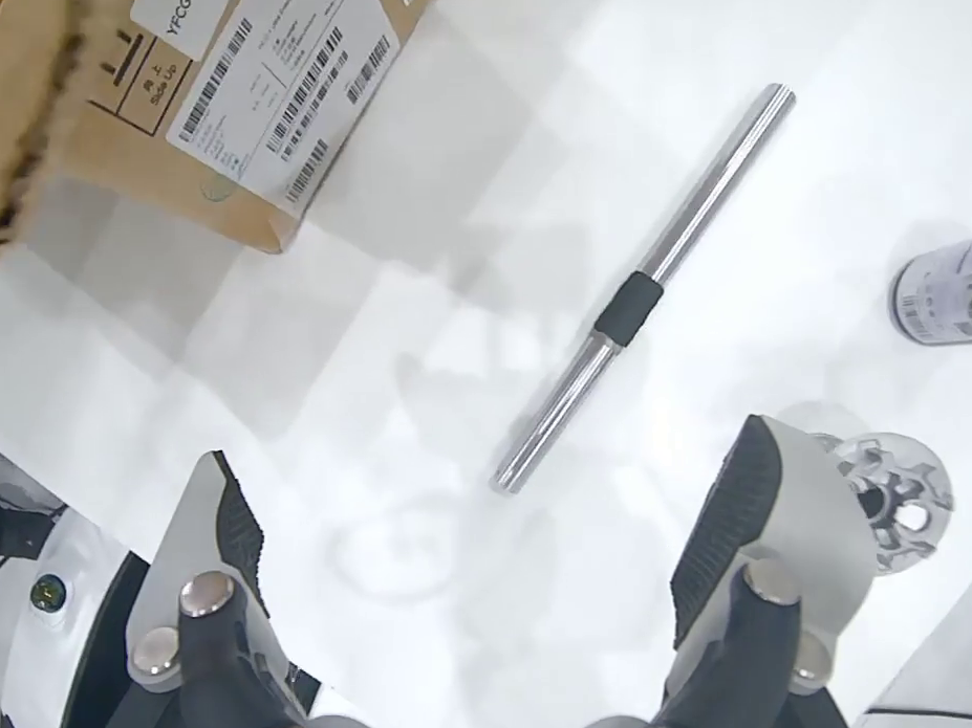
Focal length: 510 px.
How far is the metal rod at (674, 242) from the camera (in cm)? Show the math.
Physical size: about 23.9 cm
Edges: (502, 491), (784, 84)
Size in pixels = sqrt((784 - 502)^2 + (491 - 84)^2) = 495 px
Depth = focal length * physical size / size in pixels = 510 * 23.9 / 495 = 24.6 cm
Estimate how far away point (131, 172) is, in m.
0.170
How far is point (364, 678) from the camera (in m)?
0.296
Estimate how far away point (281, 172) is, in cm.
23.5
